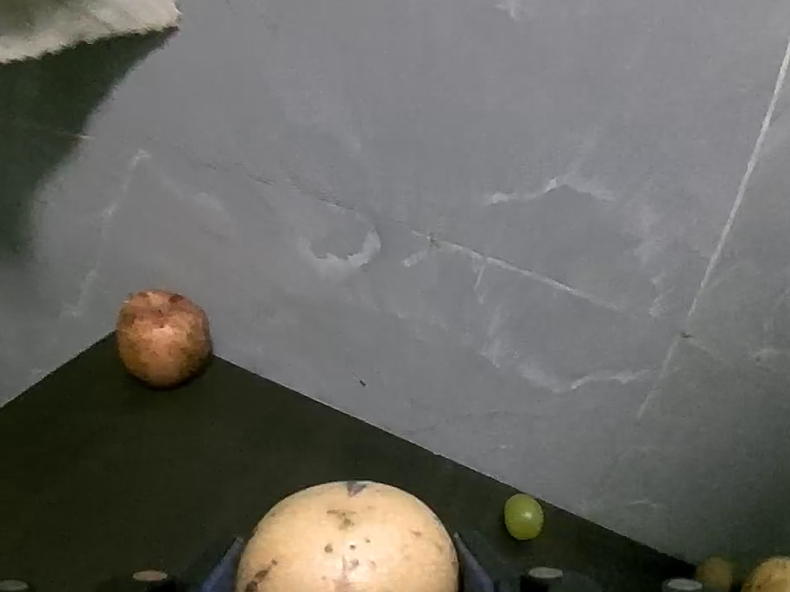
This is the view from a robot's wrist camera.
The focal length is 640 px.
Q: Suppose two copies of the round tan fruit seen at 160,329 slid sideways at the same speed in opposite directions. Which way, right or left, is the one that exits the photo last going? Format: JSON
A: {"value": "right"}
Q: If the camera had to face the round tan fruit seen at 160,329 squarely, which way would it rotate, left or right? Format: JSON
A: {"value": "left"}
